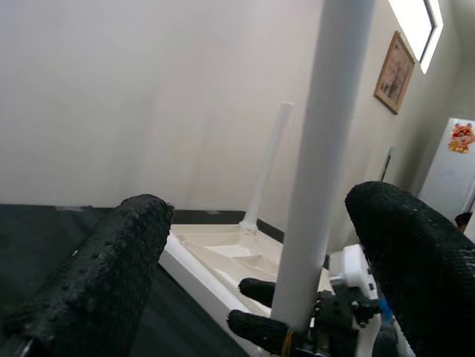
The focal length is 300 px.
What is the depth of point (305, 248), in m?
0.236
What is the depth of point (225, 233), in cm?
80.2
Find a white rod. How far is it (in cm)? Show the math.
Pixel: (342, 91)
Endpoints: (298, 159), (341, 166)
Size in the image = √((341 - 298)² + (166 - 159)²) = 44 px
Physical size ≈ 3.1 cm
Depth = focal length × physical size / size in the image = 300 × 3.1 / 44 = 21.1 cm
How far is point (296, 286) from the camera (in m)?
0.248
